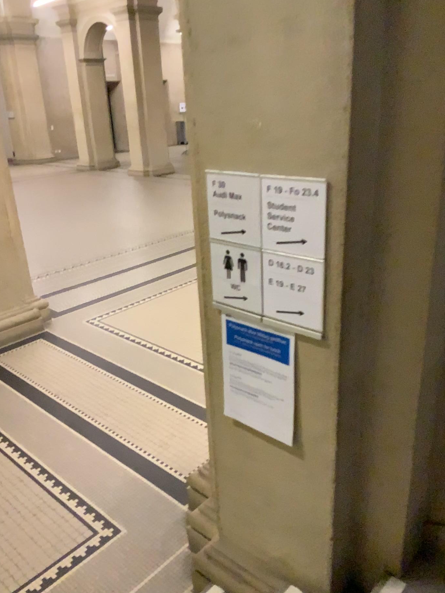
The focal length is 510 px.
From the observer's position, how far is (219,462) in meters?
2.01

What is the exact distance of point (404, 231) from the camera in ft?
4.49

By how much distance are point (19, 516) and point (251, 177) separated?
89.9 inches

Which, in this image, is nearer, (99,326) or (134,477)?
(134,477)

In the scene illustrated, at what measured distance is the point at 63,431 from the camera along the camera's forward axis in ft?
11.2

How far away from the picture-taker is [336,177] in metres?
1.30

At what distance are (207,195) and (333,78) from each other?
0.54 meters

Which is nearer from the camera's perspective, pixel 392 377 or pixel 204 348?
pixel 392 377

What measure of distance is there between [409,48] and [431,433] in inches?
45.9

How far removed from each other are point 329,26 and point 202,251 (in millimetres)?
821

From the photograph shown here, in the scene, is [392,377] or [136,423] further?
[136,423]

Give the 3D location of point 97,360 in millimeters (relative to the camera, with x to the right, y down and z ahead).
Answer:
(-1043, 536, 4297)

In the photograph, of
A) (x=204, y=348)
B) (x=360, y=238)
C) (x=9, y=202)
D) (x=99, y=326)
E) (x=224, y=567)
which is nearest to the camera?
(x=360, y=238)

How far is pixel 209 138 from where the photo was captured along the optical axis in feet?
5.05

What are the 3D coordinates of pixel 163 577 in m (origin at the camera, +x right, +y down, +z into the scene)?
(-0.27, 1.27, 2.33)

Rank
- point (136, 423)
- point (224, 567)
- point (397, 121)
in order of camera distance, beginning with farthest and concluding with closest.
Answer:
1. point (136, 423)
2. point (224, 567)
3. point (397, 121)

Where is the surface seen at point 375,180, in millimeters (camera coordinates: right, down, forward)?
(407, -310, 1370)

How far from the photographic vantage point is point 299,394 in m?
1.60

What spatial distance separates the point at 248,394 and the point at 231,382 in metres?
0.08

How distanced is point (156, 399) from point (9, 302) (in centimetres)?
191

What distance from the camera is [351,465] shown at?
1.70 meters

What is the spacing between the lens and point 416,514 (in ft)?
5.84

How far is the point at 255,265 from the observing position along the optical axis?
1.55 meters
